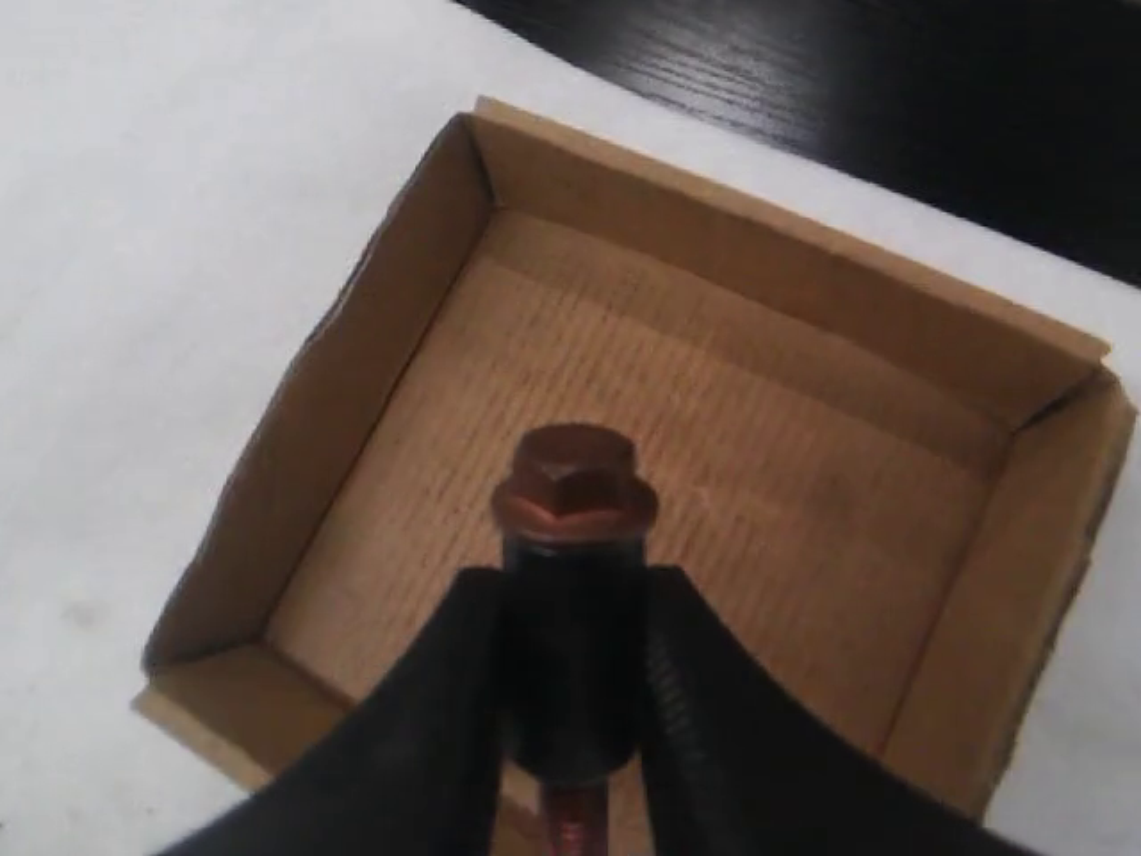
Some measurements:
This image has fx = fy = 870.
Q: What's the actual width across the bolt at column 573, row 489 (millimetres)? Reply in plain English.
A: Close to 17 mm.
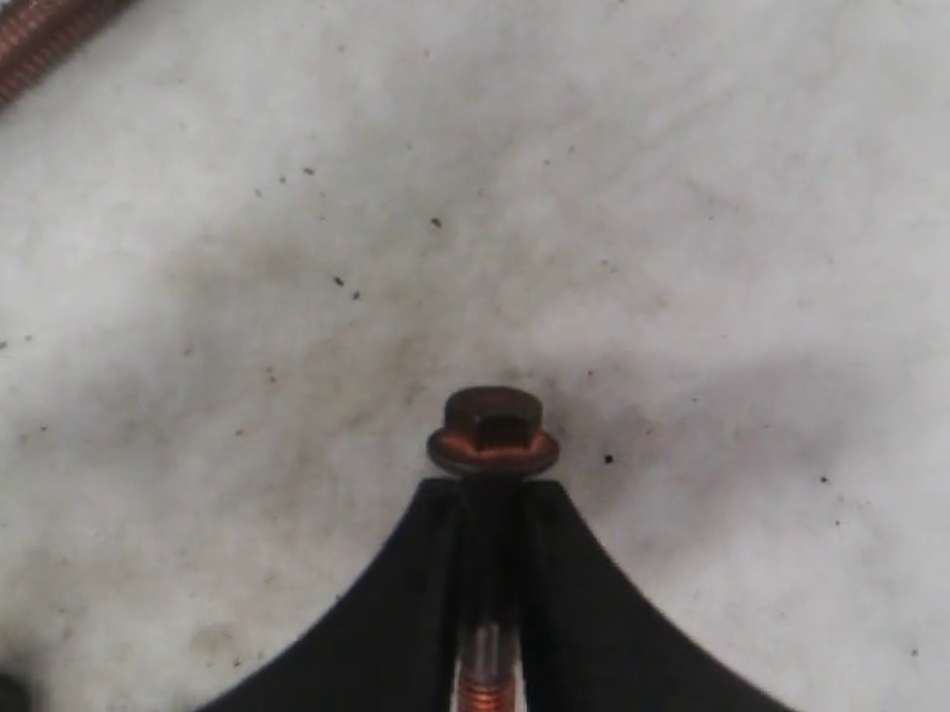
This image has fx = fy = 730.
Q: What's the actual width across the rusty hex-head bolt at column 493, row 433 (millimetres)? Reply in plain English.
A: Close to 17 mm.
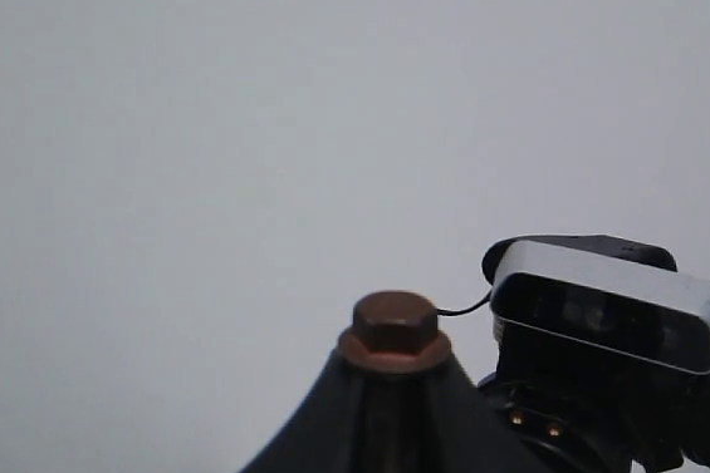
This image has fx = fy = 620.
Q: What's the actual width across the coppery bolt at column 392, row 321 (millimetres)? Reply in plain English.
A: Close to 15 mm.
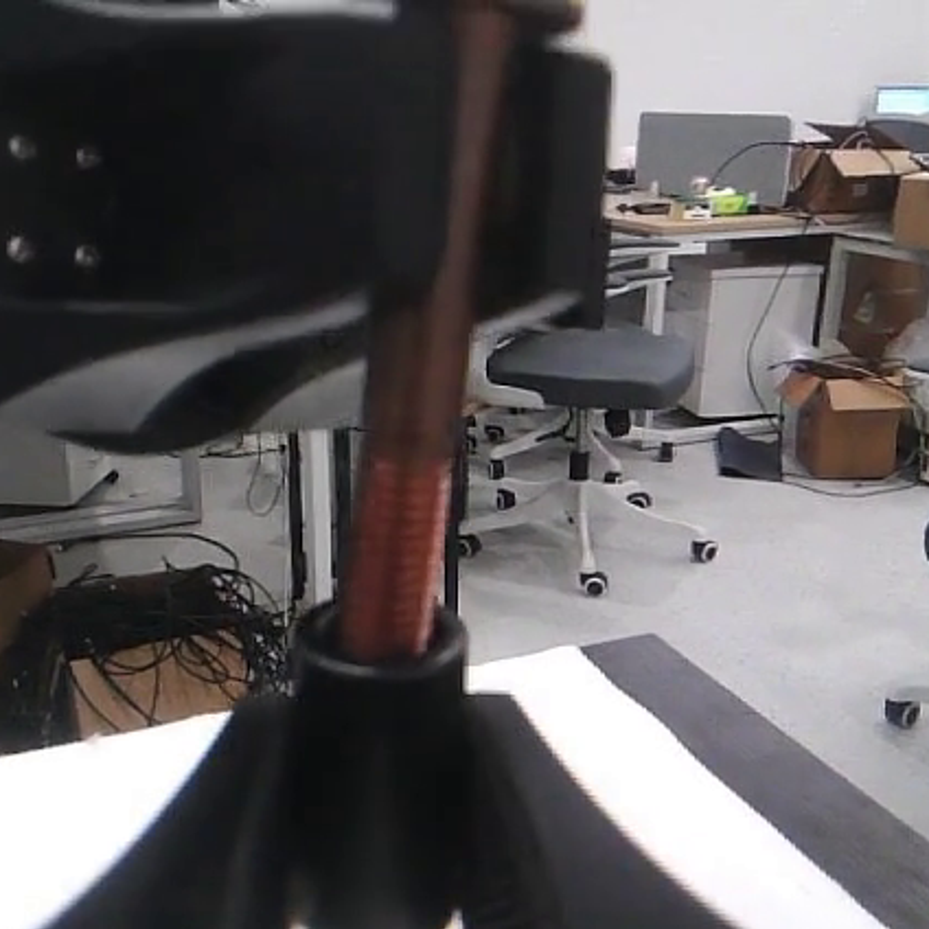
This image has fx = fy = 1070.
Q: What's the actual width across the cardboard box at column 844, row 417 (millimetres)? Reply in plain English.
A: Close to 339 mm.
